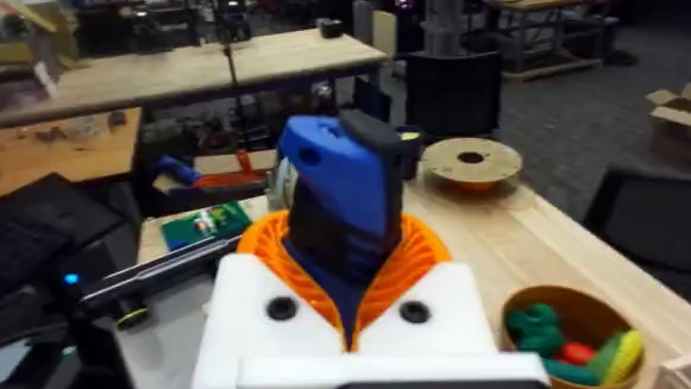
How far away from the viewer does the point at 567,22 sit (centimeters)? 429.2
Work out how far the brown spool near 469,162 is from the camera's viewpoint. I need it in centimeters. 100.3
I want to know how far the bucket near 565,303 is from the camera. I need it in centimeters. 52.3
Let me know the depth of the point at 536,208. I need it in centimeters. 88.5
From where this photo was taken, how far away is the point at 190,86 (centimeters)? 202.4
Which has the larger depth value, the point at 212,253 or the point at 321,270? point at 212,253
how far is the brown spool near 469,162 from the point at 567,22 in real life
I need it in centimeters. 413.1
